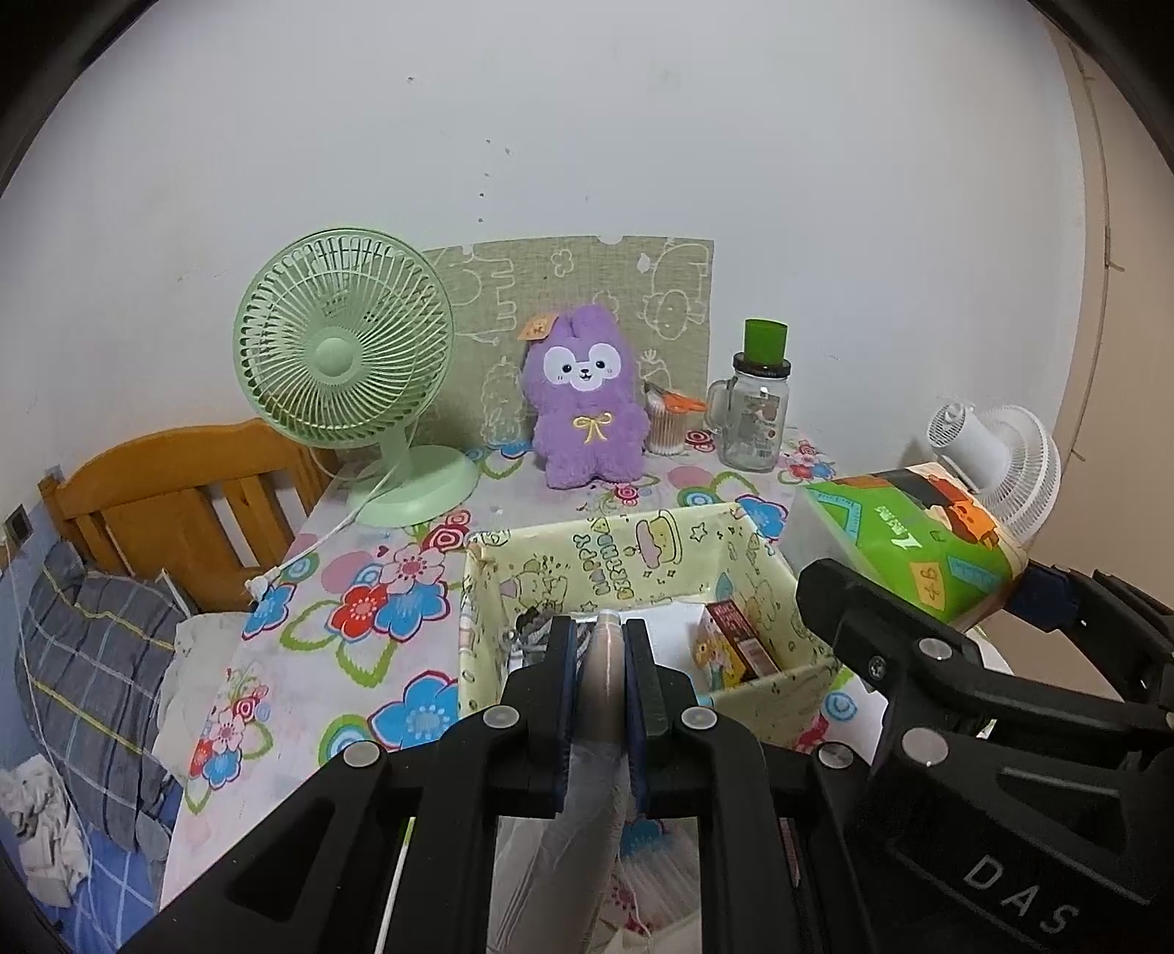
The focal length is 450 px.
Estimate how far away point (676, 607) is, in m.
0.354
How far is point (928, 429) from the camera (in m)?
0.614
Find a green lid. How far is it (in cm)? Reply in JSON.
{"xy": [764, 339], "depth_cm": 46.7}
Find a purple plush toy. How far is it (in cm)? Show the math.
Location: (577, 376)
Opposite edges: (535, 407), (633, 388)
Size in pixels = sqrt((633 - 535)^2 + (407 - 388)^2) = 100 px
True size: about 11.8 cm
Distance from the camera = focal length * true size / size in pixels = 450 * 11.8 / 100 = 53.1 cm
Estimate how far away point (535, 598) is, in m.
0.325
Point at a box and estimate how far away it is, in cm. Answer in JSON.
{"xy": [706, 555], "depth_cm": 33.4}
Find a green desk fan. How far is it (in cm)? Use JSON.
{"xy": [344, 326], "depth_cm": 31.6}
